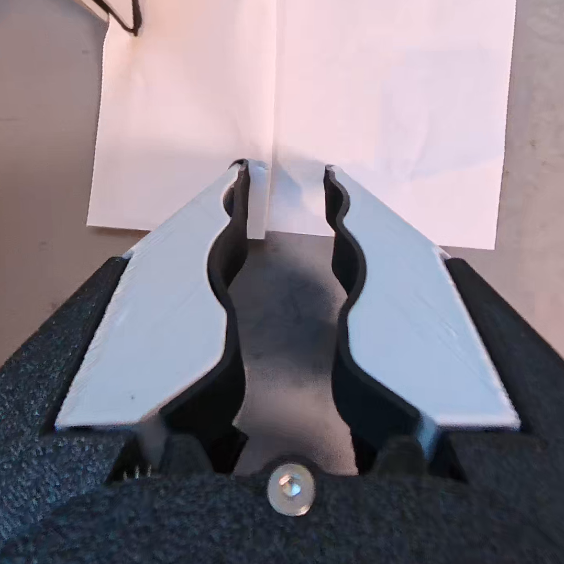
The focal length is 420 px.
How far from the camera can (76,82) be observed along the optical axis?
16.8cm

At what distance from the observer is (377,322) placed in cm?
8.2

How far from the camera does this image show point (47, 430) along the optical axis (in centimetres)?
6.7

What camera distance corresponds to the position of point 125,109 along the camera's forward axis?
16.4 cm

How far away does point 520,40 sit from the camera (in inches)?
5.13

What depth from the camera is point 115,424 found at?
68 mm

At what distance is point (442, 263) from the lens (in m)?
0.094

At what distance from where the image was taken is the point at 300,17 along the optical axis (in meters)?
0.145
